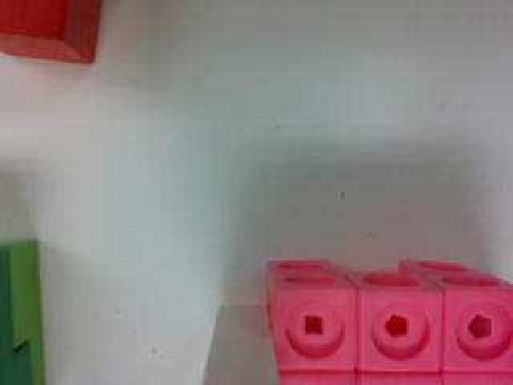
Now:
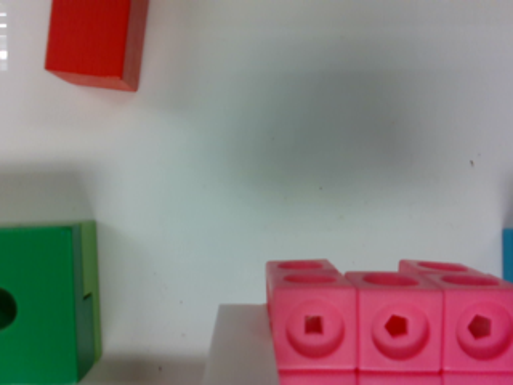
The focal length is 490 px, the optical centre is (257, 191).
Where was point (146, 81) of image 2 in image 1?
[106, 50]
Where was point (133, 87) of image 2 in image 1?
[88, 58]
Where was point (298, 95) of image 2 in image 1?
[313, 71]
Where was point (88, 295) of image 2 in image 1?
[24, 345]
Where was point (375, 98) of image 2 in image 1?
[416, 75]
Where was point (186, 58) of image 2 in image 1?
[161, 19]
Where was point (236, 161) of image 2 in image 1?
[228, 159]
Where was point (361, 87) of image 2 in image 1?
[397, 60]
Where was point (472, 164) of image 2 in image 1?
out of view
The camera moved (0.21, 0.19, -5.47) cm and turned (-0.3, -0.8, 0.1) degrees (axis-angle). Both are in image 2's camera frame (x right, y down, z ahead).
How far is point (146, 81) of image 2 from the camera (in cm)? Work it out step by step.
Same point in image 1: (106, 50)
Lens distortion: small
With the camera's turn undone = (106, 50) rotated by (0.3, 0.8, -0.1) degrees = (113, 48)
Parallax in x = 113 - 146 = -33 px
Pixels from centre = 113 - 257 = -144 px
Depth = (focal length * move right - pixels from centre * move ahead) / parallax = (490 * 0.21 - (-144) * (-5.47)) / (-33) = (102.9 - 787.68) / (-33) = -684.78 / (-33) = 20.8 cm
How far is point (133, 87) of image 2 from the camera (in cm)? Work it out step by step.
Same point in image 1: (88, 58)
Lens distortion: small
With the camera's turn undone = (88, 58) rotated by (0.3, 0.8, -0.1) degrees = (95, 56)
Parallax in x = 95 - 133 = -38 px
Pixels from centre = 95 - 257 = -162 px
Depth = (focal length * move right - pixels from centre * move ahead) / parallax = (490 * 0.21 - (-162) * (-5.47)) / (-38) = (102.9 - 886.14) / (-38) = -783.24 / (-38) = 20.6 cm
